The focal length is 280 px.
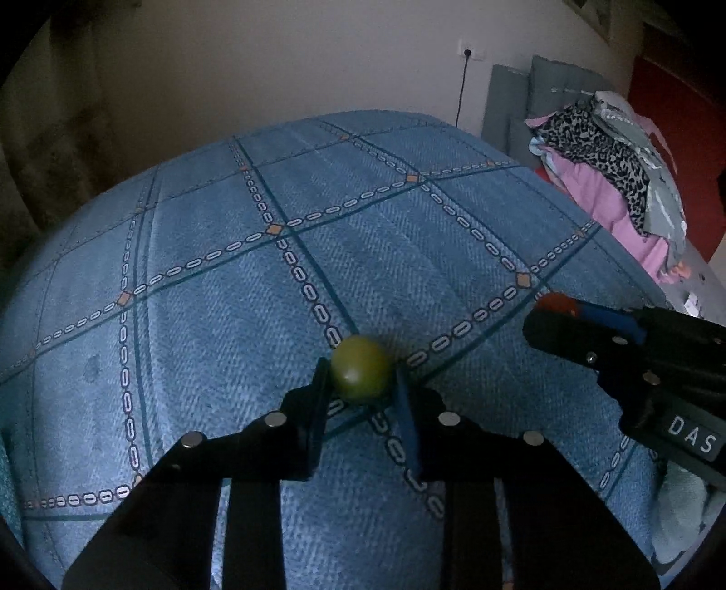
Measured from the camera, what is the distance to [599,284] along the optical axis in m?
0.155

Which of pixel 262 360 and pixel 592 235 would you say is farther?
pixel 592 235

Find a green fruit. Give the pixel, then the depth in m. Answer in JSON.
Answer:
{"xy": [360, 374], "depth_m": 0.105}

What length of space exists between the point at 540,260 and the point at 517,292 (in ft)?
0.138

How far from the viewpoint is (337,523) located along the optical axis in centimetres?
8.1

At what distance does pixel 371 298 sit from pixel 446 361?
2.04 inches

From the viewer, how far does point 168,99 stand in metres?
0.597

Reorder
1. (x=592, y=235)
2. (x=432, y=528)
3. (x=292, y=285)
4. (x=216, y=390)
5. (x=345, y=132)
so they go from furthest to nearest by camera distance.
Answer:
1. (x=345, y=132)
2. (x=592, y=235)
3. (x=292, y=285)
4. (x=216, y=390)
5. (x=432, y=528)

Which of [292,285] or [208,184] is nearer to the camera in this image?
[292,285]

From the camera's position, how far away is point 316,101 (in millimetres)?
877

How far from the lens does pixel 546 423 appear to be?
0.103 m

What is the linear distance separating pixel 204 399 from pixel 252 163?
24.3cm

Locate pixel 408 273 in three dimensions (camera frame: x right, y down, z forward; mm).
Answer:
(28, -14, 161)

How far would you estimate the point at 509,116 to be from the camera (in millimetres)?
1075

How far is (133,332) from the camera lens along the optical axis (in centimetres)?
12.7

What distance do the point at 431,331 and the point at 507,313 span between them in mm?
49

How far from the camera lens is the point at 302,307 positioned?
5.71 inches

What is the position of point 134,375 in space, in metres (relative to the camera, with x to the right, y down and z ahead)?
(-0.123, 0.043, 0.111)
